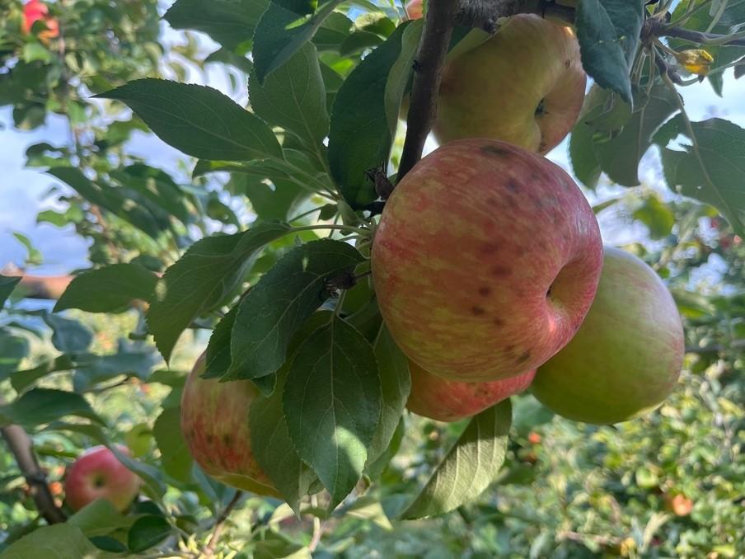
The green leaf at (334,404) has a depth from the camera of 327 mm.
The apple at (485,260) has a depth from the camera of 291 mm.
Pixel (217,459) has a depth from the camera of 375 mm.
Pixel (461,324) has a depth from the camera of 297 mm.
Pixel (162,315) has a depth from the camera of 356 mm.
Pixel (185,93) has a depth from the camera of 340 mm.
